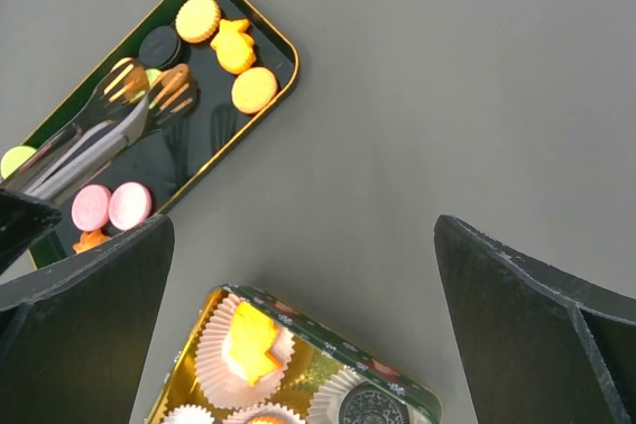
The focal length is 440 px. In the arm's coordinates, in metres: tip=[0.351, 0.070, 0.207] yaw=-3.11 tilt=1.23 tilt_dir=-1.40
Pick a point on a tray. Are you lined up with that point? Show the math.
Tray: pixel (168, 160)
Where the gripper would land if lowered vertically: (397, 274)
Error right in the picture ≈ -0.207 m
Error up in the picture ≈ 0.109 m
Picture right, in the arm's axes = (cos(yaw), sin(yaw)) = (cos(-3.11), sin(-3.11)) = (-1.000, -0.032)
Picture up, in the arm's axes = (-sin(yaw), cos(yaw)) = (0.032, -1.000)
Move = error right × picture right + error up × picture up = -0.207 × (-1.000, -0.032) + 0.109 × (0.032, -1.000) = (0.210, -0.102) m
Goal = tip + move = (0.351, 0.070) + (0.210, -0.102) = (0.561, -0.032) m
Distance to move = √(0.210² + (-0.102)²) = 0.233 m
Lined up (within 0.02 m)? 0.233 ≥ 0.02, so no
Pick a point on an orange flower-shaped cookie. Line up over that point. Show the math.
Orange flower-shaped cookie: pixel (232, 44)
Where the gripper would land if lowered vertically: (397, 274)
Error right in the picture ≈ -0.134 m
Error up in the picture ≈ 0.206 m
Picture right, in the arm's axes = (cos(yaw), sin(yaw)) = (cos(-3.11), sin(-3.11)) = (-1.000, -0.032)
Picture up, in the arm's axes = (-sin(yaw), cos(yaw)) = (0.032, -1.000)
Move = error right × picture right + error up × picture up = -0.134 × (-1.000, -0.032) + 0.206 × (0.032, -1.000) = (0.141, -0.202) m
Goal = tip + move = (0.351, 0.070) + (0.141, -0.202) = (0.492, -0.132) m
Distance to move = √(0.141² + (-0.202)²) = 0.246 m
Lined up before moving (within 0.02 m)? 0.246 ≥ 0.02, so no
